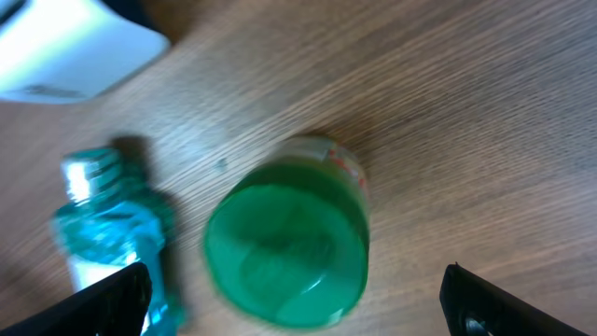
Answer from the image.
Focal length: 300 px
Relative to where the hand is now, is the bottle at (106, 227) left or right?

Pretty sure it's left.

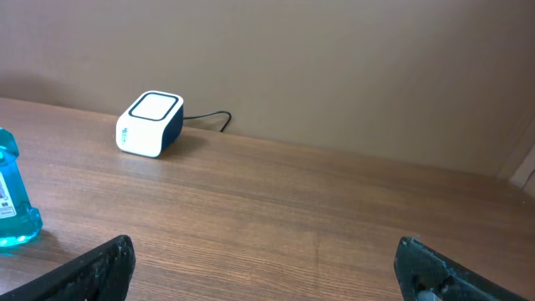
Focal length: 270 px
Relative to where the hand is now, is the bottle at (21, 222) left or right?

Pretty sure it's left.

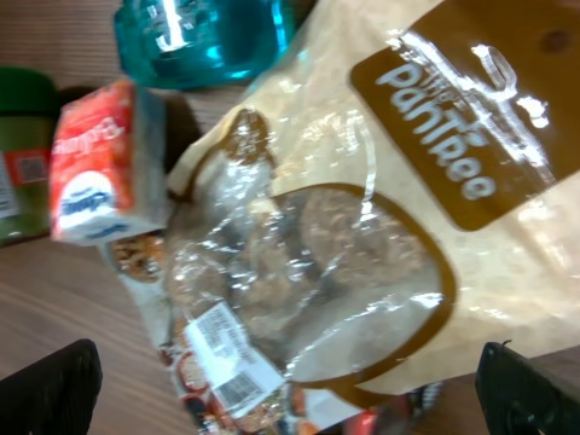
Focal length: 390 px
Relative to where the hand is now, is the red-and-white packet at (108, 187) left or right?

Pretty sure it's left.

